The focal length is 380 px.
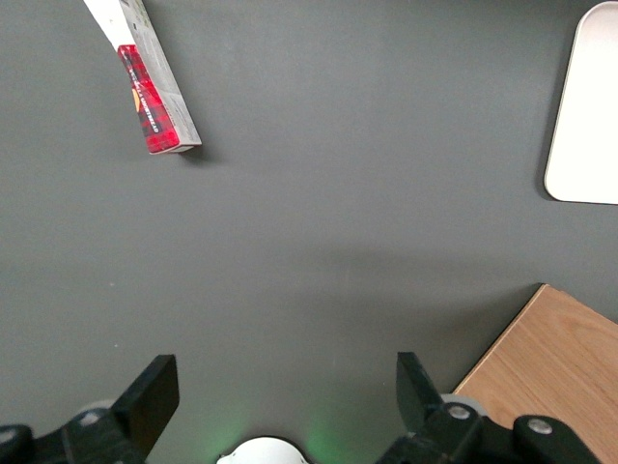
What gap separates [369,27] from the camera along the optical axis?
20.09 inches

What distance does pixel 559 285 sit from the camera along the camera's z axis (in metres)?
0.601

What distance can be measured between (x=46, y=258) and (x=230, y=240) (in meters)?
0.300

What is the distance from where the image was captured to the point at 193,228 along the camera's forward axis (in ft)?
1.913

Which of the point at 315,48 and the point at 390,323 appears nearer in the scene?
the point at 315,48

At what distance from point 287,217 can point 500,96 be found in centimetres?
35.5

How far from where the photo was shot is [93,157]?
557 millimetres

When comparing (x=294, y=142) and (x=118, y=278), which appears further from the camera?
(x=118, y=278)

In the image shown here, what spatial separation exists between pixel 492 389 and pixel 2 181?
0.810 metres

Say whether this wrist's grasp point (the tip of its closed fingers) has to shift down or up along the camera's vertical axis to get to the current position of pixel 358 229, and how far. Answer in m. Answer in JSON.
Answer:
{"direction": "up", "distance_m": 0.064}

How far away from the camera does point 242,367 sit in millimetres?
644

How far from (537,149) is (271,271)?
0.440m

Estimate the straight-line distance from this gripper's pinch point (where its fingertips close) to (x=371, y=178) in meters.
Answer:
0.434

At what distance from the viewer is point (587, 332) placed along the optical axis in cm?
48.1

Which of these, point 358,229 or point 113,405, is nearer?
point 113,405

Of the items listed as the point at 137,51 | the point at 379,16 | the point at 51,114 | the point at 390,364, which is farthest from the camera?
the point at 390,364

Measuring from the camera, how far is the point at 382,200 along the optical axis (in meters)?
0.570

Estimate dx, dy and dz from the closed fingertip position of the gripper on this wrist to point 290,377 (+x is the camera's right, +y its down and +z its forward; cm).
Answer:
(-2.5, 19.1, 48.5)

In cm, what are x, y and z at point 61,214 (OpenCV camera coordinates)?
(-39.0, -3.6, 57.9)

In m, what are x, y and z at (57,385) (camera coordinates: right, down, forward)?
(-0.449, 0.261, 0.657)

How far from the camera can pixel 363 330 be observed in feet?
2.048

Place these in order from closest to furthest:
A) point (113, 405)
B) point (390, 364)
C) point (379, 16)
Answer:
point (113, 405), point (379, 16), point (390, 364)

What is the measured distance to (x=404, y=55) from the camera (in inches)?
20.42

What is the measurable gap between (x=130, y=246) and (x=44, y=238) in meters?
0.137

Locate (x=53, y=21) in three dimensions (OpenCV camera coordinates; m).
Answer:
(-0.354, -0.295, 0.513)

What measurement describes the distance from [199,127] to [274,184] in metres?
0.137

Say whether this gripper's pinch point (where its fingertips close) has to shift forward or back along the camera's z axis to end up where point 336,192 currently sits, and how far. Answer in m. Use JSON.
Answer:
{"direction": "forward", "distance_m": 0.404}
